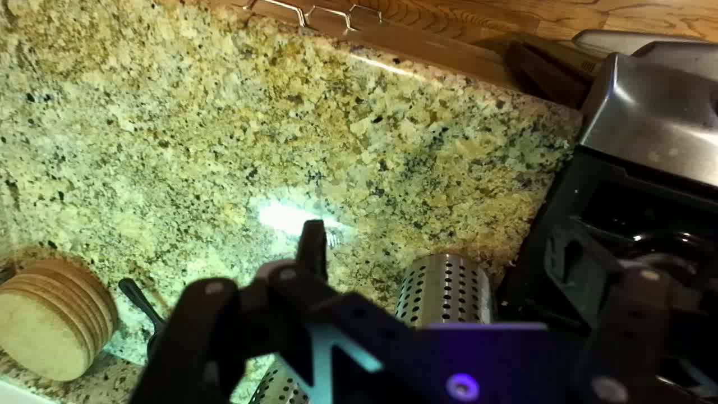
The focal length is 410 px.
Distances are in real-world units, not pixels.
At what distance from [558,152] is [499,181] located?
2.61 inches

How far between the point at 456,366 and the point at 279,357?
6.3 centimetres

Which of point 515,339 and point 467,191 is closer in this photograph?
point 515,339

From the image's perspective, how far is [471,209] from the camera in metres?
0.479

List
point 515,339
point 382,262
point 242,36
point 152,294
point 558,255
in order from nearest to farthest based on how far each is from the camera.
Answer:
point 515,339, point 558,255, point 242,36, point 382,262, point 152,294

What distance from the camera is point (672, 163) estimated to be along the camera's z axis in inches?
15.32

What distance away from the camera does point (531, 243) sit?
46.6 centimetres

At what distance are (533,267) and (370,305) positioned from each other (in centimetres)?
43.5

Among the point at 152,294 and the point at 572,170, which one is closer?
the point at 572,170

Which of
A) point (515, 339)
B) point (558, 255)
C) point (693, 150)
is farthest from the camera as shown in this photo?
point (693, 150)

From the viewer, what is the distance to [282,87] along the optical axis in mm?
469

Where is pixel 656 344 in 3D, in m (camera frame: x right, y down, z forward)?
(0.053, 0.026, 0.074)

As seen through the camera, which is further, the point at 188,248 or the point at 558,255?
the point at 188,248

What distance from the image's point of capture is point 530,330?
9.4 cm

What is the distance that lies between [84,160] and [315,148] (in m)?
0.346

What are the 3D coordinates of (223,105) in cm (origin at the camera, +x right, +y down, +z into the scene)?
(-16.6, -11.6, 49.5)

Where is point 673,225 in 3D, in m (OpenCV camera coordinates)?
(0.336, 0.025, 0.443)

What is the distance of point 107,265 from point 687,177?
2.539 feet

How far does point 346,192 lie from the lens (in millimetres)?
506

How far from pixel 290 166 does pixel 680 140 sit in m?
0.404

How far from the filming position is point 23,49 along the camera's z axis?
0.528 m

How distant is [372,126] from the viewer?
0.464 meters

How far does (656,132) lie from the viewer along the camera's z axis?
383 millimetres
